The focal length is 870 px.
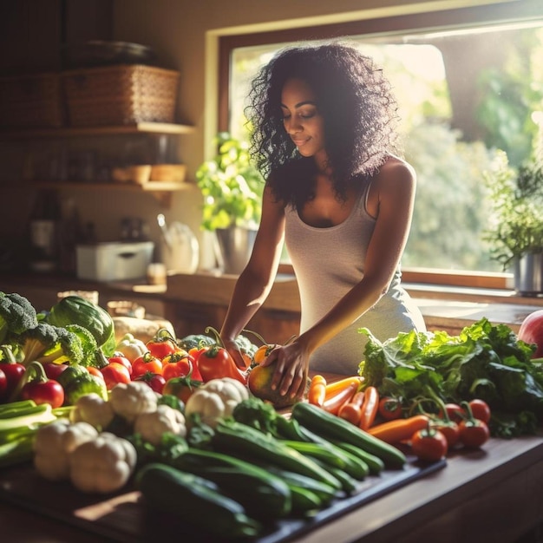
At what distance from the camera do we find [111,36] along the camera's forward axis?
477 cm

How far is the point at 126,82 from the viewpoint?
4270mm

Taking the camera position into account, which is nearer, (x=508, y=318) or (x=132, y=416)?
(x=132, y=416)

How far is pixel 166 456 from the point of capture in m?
1.31

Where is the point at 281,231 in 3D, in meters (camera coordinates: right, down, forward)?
(0.03, -0.11, 2.47)

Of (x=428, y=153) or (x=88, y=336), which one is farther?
(x=428, y=153)

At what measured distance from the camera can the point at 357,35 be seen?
3.97 metres

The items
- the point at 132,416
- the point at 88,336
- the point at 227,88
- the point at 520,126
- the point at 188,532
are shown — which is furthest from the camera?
the point at 227,88

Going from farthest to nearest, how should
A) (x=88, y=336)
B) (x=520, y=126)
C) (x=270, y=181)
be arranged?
(x=520, y=126) > (x=270, y=181) > (x=88, y=336)

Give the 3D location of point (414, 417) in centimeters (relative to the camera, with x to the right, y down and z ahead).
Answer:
(26, 27, 158)

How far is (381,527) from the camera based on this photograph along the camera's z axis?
1.21 metres

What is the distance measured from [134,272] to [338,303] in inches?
105

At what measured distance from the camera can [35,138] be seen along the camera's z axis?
4887 millimetres

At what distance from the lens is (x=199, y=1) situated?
14.4ft

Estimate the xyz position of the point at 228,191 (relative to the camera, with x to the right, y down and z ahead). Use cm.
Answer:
(-20, -38, 407)

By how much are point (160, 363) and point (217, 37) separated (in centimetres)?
280

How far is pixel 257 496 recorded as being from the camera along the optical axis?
3.88 ft

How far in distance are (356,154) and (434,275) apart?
1775 millimetres

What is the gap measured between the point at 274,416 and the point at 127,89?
3142mm

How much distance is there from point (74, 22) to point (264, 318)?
2.12 m

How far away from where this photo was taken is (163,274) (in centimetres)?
439

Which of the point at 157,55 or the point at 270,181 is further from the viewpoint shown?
the point at 157,55

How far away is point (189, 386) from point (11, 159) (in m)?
3.95
